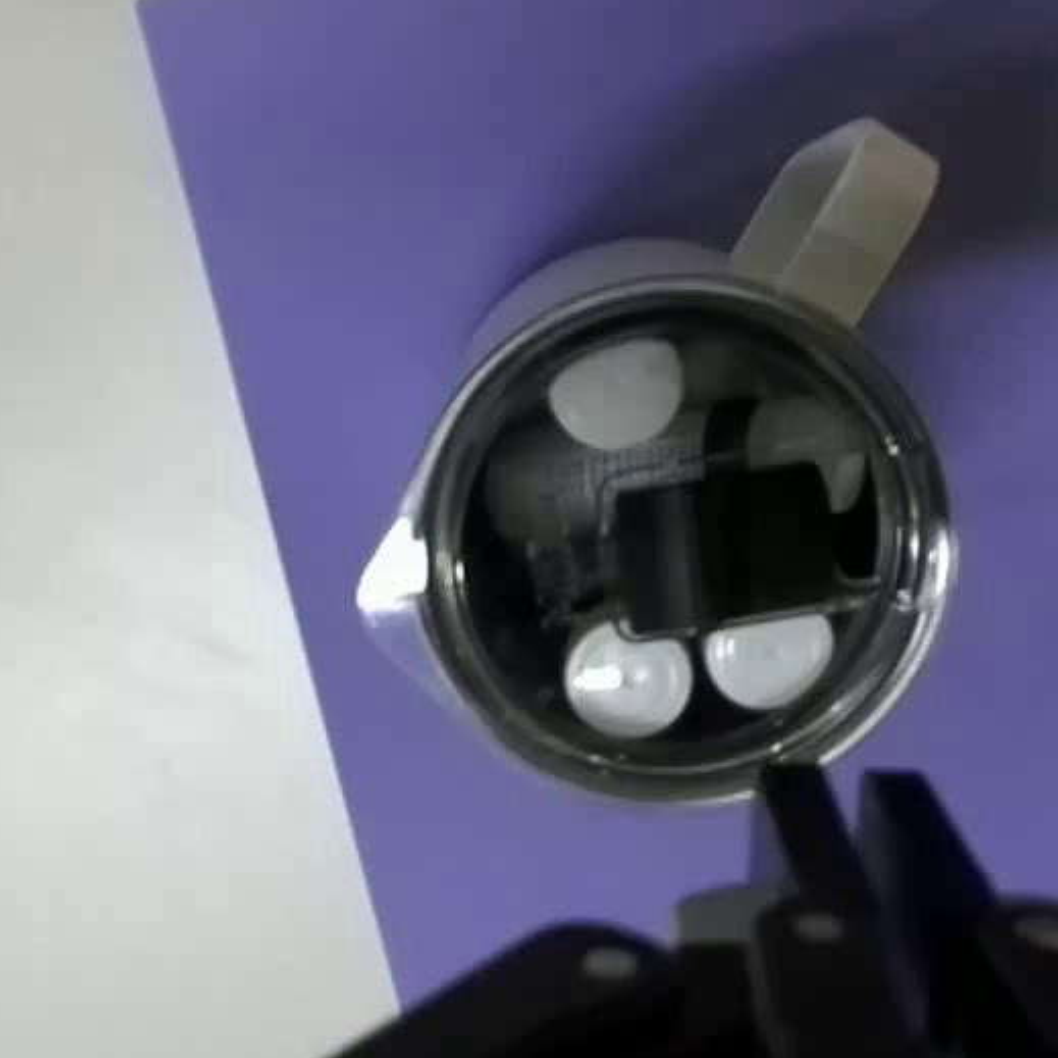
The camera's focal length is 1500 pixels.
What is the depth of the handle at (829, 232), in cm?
23.3
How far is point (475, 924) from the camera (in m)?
0.361
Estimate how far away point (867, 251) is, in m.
0.222
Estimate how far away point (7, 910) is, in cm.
35.9
